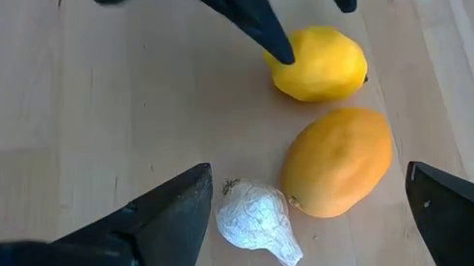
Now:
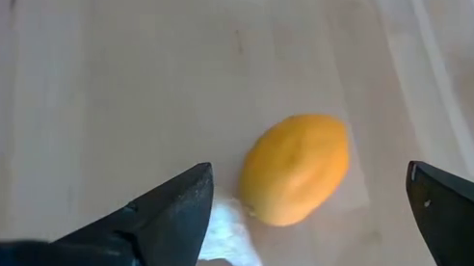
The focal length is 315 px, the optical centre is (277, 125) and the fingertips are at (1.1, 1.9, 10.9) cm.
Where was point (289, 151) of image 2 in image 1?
[334, 145]
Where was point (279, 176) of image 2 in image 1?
[325, 169]
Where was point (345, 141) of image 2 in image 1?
[387, 135]
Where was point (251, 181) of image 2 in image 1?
[297, 174]
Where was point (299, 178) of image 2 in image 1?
[344, 171]
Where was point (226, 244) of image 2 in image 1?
[270, 234]
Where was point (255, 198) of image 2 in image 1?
[300, 190]
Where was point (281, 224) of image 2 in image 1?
[325, 216]
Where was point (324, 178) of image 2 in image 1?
[368, 172]
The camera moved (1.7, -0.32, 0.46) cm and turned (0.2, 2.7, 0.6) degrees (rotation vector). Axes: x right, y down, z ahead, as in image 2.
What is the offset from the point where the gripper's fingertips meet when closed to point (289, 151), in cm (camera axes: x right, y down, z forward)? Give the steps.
Match in image 1: (334, 145)
Lens distortion: small
With the camera's turn undone = (334, 145) rotated by (-0.2, -2.7, -0.6) degrees = (319, 145)
Parallax in x = 319 - 289 = 30 px
Pixels from centre = 319 - 277 = 42 px
Depth = (focal length * move right - pixels from centre * move ahead) / parallax = (315 * 1.7 - 42 * 0.46) / 30 = (535.5 - 19.32) / 30 = 516.18 / 30 = 17.2 cm
Right of the camera = (x - centre x) * depth / focal length = (289 - 277) * 17.2 / 315 = 0.7 cm
Down from the camera = (y - centre y) * depth / focal length = (151 - 125) * 17.2 / 315 = 1.4 cm
From the fingertips = (right, down, depth) - fingertips = (0.7, 1.4, 17.2) - (1.1, 1.9, 10.9) = (-0.4, -0.5, 6.3) cm
Between the fingers? no
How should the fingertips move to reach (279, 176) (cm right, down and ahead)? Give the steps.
Match in image 1: (325, 169)
Lens distortion: small
With the camera's turn undone = (325, 169) rotated by (-0.2, -2.7, -0.6) degrees = (310, 169)
Parallax in x = 310 - 279 = 31 px
Pixels from centre = 310 - 277 = 33 px
Depth = (focal length * move right - pixels from centre * move ahead) / parallax = (315 * 1.7 - 33 * 0.46) / 31 = (535.5 - 15.18) / 31 = 520.32 / 31 = 16.8 cm
Right of the camera = (x - centre x) * depth / focal length = (279 - 277) * 16.8 / 315 = 0.1 cm
Down from the camera = (y - centre y) * depth / focal length = (176 - 125) * 16.8 / 315 = 2.7 cm
From the fingertips = (right, down, depth) - fingertips = (0.1, 2.7, 16.8) - (1.1, 1.9, 10.9) = (-1.0, 0.8, 5.9) cm
Between the fingers? no
